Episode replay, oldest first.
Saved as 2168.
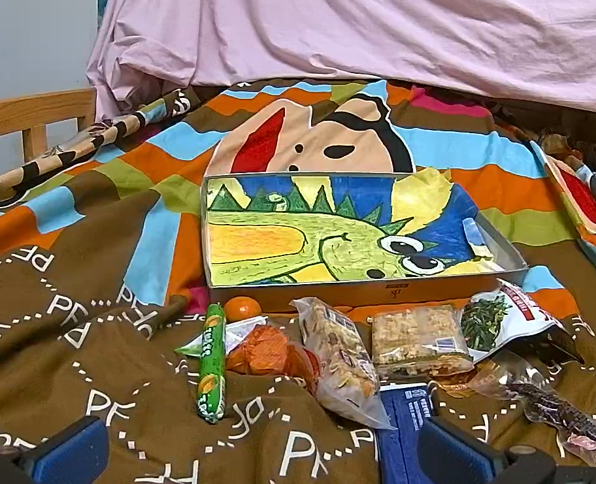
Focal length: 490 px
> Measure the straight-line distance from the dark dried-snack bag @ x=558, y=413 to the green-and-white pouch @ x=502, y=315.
10.0 cm
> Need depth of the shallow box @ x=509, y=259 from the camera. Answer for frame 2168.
53.2 cm
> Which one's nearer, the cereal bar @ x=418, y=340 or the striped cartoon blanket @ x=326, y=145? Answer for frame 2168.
the cereal bar
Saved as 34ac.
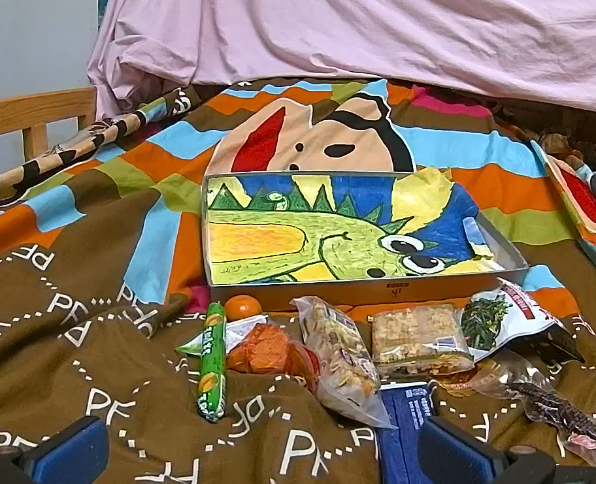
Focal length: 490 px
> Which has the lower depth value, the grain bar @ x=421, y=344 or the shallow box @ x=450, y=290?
the grain bar
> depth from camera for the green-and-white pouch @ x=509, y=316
36.3 cm
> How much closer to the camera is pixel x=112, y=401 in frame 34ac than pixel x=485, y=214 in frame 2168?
37.8 cm
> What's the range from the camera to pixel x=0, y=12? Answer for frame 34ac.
118.8 cm
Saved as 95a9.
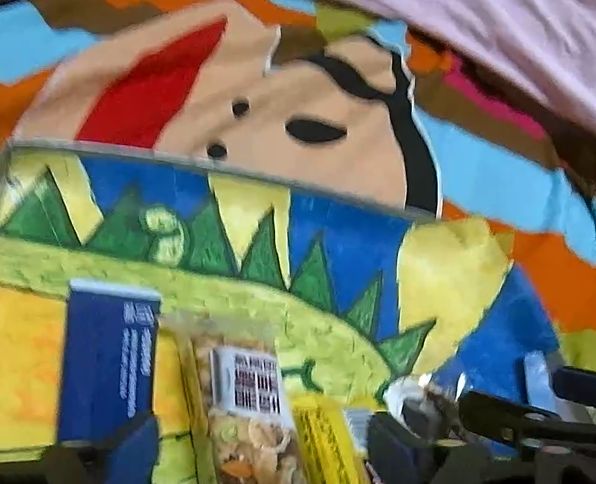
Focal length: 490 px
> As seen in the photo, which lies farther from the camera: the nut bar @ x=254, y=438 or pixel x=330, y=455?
pixel x=330, y=455
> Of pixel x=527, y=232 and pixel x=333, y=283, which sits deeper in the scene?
pixel x=527, y=232
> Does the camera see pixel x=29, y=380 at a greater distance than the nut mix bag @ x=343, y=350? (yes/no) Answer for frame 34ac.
no
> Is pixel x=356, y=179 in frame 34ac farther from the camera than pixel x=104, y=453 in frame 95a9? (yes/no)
yes
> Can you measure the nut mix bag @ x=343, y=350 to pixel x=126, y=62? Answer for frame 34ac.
79.7 cm
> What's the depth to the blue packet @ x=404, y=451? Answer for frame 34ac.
26.1 cm
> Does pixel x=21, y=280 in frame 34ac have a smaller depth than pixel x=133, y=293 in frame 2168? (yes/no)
yes
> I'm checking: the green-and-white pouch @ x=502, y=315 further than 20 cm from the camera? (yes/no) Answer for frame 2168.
yes
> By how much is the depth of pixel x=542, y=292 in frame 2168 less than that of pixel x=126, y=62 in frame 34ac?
39.2 cm
